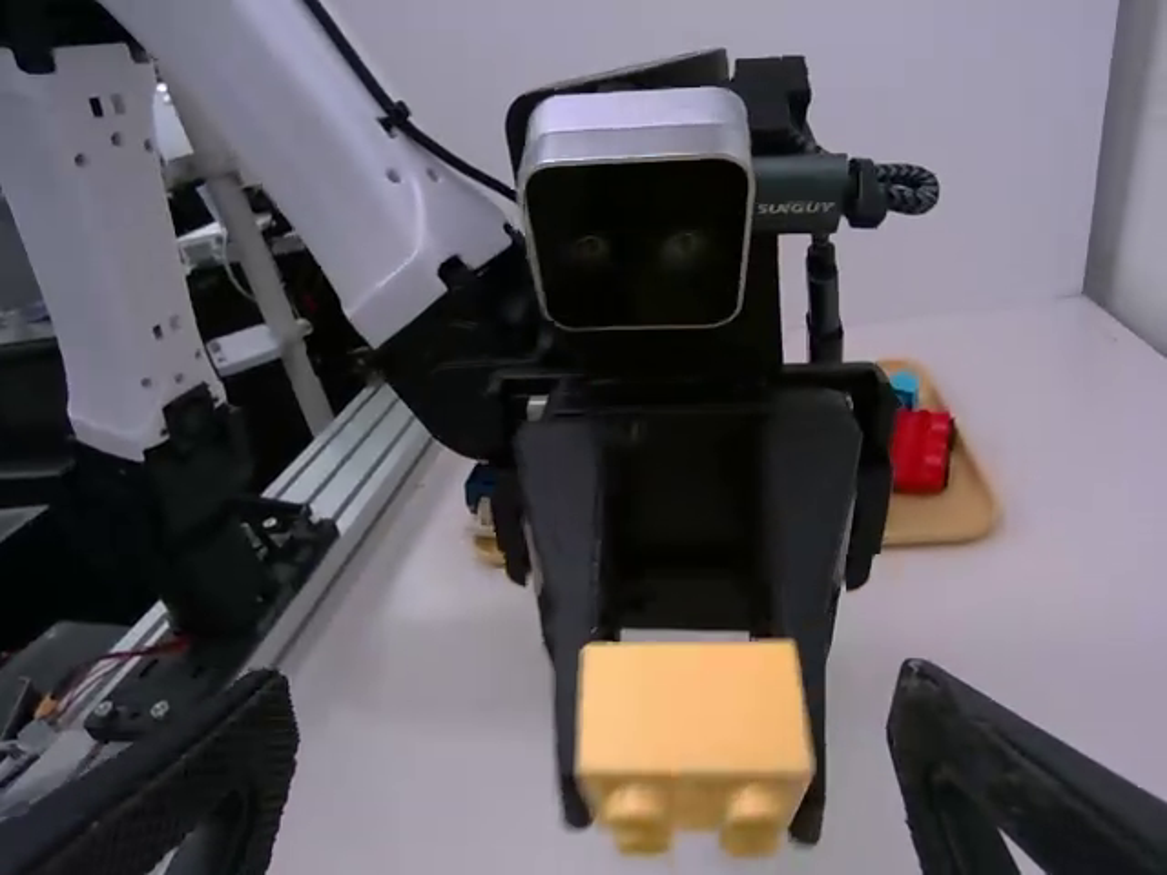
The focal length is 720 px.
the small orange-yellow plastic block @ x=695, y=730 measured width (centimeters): 3.2
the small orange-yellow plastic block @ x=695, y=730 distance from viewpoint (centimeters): 9.9
